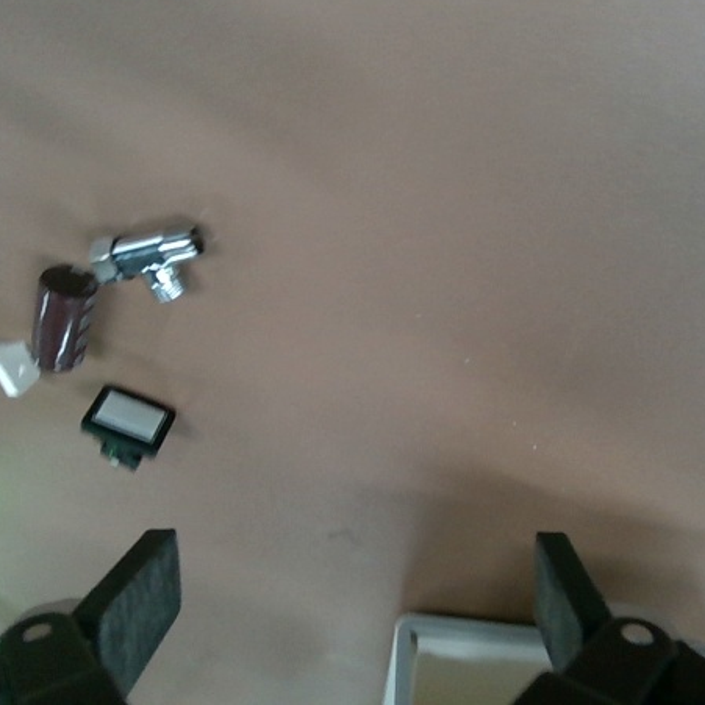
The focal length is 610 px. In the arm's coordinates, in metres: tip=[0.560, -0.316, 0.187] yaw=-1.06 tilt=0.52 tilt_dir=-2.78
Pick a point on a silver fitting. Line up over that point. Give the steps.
Silver fitting: pixel (150, 255)
Where the gripper would land: (401, 249)
Offset right in the image ≈ -0.132 m
Offset up in the image ≈ 0.002 m
Image right, in the arm's axes = (cos(yaw), sin(yaw)) = (cos(-1.06), sin(-1.06)) = (0.489, -0.872)
Image up, in the arm's axes = (-sin(yaw), cos(yaw)) = (0.872, 0.489)
Move = offset right · image right + offset up · image up = -0.132 · (0.489, -0.872) + 0.002 · (0.872, 0.489) = (-0.063, 0.116) m
Target = tip + move = (0.560, -0.316) + (-0.063, 0.116) = (0.497, -0.200) m
Length of the move = √((-0.063)² + 0.116²) = 0.132 m
Lined up before the move (within 0.02 m)? 0.132 ≥ 0.02, so no
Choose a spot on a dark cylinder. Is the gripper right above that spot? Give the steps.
Dark cylinder: pixel (67, 289)
Where the gripper would land: (401, 249)
Offset right in the image ≈ -0.184 m
Offset up in the image ≈ -0.019 m
Image right, in the arm's axes = (cos(yaw), sin(yaw)) = (cos(-1.06), sin(-1.06)) = (0.489, -0.872)
Image up, in the arm's axes = (-sin(yaw), cos(yaw)) = (0.872, 0.489)
Move = offset right · image right + offset up · image up = -0.184 · (0.489, -0.872) + (-0.019) · (0.872, 0.489) = (-0.107, 0.151) m
Target = tip + move = (0.560, -0.316) + (-0.107, 0.151) = (0.453, -0.165) m
Length of the move = √((-0.107)² + 0.151²) = 0.185 m
Lined up (within 0.02 m)? 0.185 ≥ 0.02, so no
